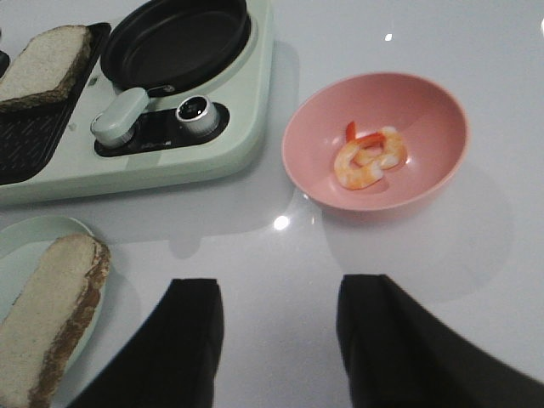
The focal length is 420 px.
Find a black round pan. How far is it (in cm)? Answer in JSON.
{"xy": [171, 46], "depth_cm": 45.4}
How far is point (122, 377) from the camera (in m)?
0.08
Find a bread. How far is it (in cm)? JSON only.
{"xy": [48, 319], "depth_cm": 31.1}
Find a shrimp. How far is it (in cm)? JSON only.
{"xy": [354, 178], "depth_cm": 34.0}
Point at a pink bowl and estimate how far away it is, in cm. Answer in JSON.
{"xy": [406, 102], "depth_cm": 33.6}
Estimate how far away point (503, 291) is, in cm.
27.5
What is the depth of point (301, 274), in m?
0.32
